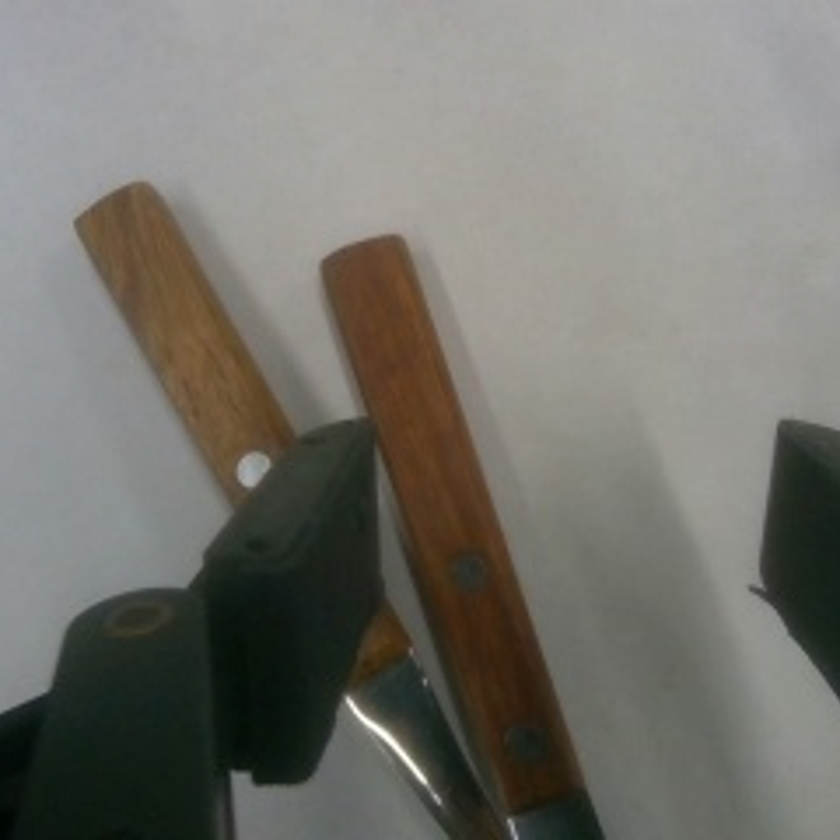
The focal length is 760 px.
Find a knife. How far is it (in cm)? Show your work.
Location: (460, 561)
Opposite edges: (411, 562), (501, 532)
Span in pixels = √((501 - 411)² + (562 - 532)²) = 95 px
True span ≈ 1.5 cm
Depth = focal length × true span / span in pixels = 760 × 1.5 / 95 = 12.0 cm
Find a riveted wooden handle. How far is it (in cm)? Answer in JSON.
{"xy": [131, 236], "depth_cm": 13.7}
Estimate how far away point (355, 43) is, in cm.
15.4
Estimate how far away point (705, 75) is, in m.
0.151
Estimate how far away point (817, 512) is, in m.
0.088
